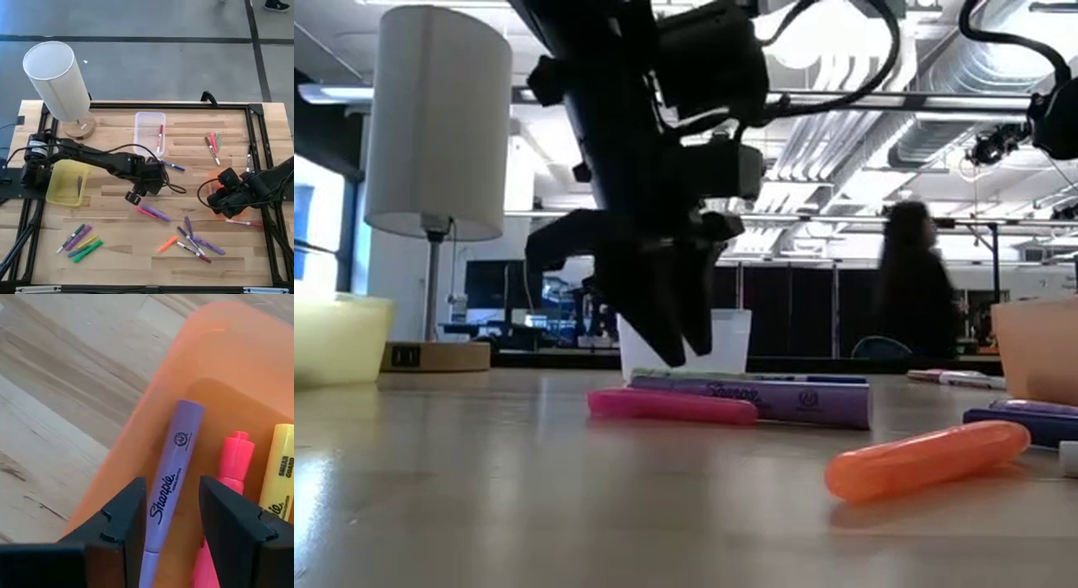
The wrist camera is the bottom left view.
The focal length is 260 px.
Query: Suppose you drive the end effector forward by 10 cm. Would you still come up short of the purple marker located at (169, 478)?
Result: No.
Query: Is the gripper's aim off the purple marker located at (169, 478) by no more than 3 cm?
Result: Yes.
